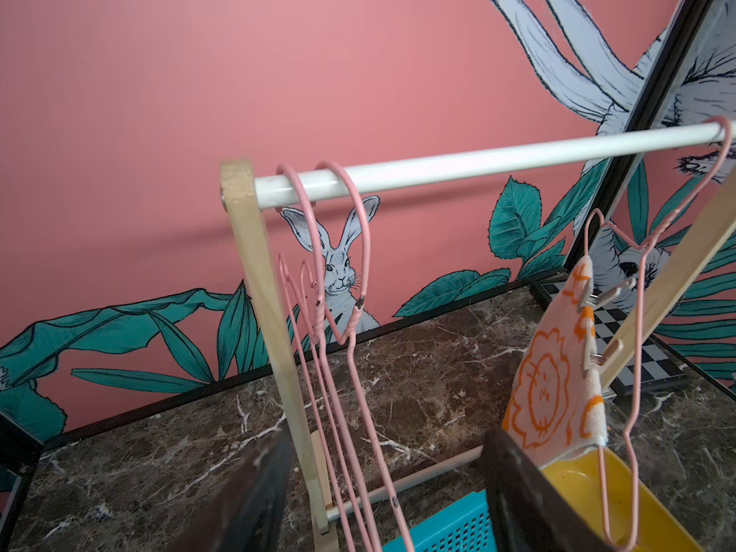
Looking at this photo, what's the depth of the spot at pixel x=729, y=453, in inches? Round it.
19 inches, roughly.
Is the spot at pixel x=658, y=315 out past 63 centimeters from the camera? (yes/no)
no
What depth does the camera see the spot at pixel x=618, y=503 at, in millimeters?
Depth: 416 millimeters.
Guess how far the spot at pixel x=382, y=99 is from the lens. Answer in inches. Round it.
It's 17 inches away.
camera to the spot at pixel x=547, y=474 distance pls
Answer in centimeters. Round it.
The depth is 45 centimeters.
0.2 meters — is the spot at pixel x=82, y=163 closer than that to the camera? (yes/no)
no
